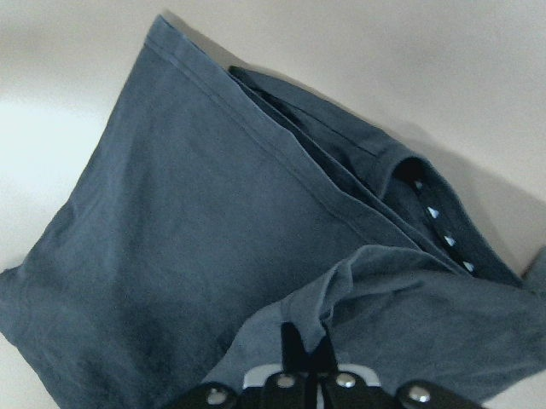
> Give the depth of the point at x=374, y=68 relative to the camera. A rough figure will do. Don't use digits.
Twenty-five centimetres.
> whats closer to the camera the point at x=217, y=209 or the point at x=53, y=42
The point at x=217, y=209.
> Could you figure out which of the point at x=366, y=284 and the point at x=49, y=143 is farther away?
The point at x=49, y=143.
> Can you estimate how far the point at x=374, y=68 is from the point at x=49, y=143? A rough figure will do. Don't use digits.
Twenty-eight centimetres.
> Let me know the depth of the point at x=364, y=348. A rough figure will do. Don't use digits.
Twenty-one centimetres.
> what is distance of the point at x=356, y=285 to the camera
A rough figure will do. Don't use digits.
Twenty centimetres.
